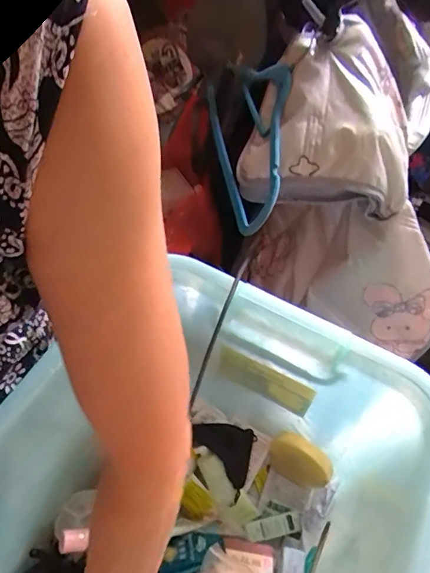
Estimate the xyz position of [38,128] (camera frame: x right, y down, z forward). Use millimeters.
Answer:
(-69, -61, 176)

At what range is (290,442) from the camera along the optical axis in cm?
61.7

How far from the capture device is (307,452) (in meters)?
0.601

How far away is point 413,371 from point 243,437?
0.942ft

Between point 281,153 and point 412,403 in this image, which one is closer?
point 412,403

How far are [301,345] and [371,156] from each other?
22.7cm

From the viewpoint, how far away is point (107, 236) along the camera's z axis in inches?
8.42

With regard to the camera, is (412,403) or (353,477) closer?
(412,403)

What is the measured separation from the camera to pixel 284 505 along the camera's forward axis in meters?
0.645

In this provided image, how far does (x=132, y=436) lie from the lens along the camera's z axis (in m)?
0.265

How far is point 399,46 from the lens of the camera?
701mm

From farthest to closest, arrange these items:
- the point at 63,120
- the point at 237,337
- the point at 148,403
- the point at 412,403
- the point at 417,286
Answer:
the point at 417,286 > the point at 237,337 > the point at 412,403 > the point at 148,403 > the point at 63,120

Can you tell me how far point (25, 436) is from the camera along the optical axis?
52.8cm

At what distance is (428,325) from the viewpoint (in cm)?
65.5

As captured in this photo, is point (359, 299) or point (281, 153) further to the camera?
point (359, 299)

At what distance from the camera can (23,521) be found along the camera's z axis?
50.0cm

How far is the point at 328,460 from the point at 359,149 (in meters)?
0.396

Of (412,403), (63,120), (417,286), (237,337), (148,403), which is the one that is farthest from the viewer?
(417,286)

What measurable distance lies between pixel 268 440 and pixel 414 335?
261 millimetres

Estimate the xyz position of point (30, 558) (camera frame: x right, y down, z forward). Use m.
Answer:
(-0.214, 0.316, 0.525)

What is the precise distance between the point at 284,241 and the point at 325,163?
362 mm

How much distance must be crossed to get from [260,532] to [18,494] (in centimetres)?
31.7

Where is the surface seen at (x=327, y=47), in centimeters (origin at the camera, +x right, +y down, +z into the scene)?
(13.7, -29.1, 55.1)
